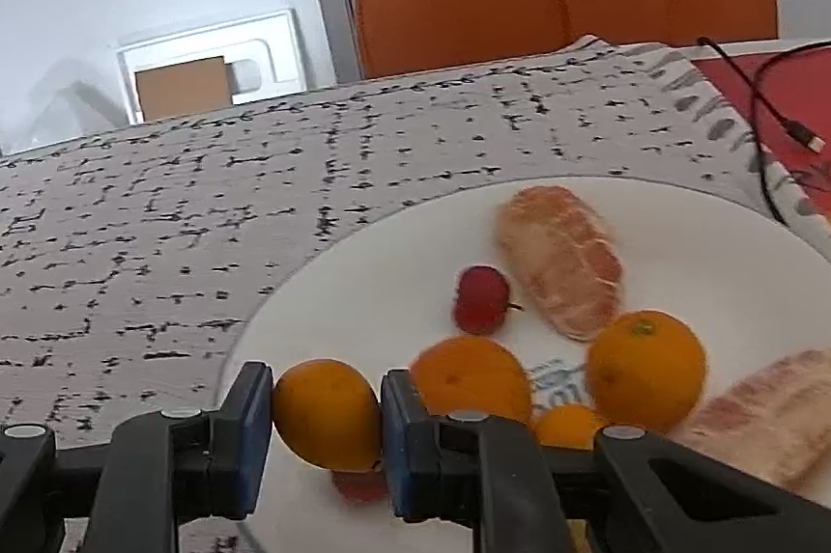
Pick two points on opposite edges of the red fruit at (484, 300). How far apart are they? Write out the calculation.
Real span ~ 2.3 cm
Endpoints: (455, 295), (514, 306)
Span in pixels = sqrt((514 - 455)**2 + (306 - 295)**2) = 60 px
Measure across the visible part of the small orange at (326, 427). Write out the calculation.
Real span ~ 2.0 cm
Endpoints: (326, 359), (326, 469)
Span in pixels = 469 - 359 = 110 px
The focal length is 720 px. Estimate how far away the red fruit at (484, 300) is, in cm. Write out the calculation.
Depth = focal length * real span / span in pixels = 720 * 2.3 / 60 = 27.6 cm
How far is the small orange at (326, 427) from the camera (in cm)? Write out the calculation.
Depth = focal length * real span / span in pixels = 720 * 2.0 / 110 = 13.1 cm
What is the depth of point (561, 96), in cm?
43.6
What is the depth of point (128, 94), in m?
1.789
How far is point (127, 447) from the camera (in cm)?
8.6
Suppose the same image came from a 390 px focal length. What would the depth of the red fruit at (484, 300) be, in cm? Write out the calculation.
Depth = focal length * real span / span in pixels = 390 * 2.3 / 60 = 14.9 cm
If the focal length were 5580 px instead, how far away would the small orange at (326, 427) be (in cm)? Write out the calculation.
Depth = focal length * real span / span in pixels = 5580 * 2.0 / 110 = 101.5 cm
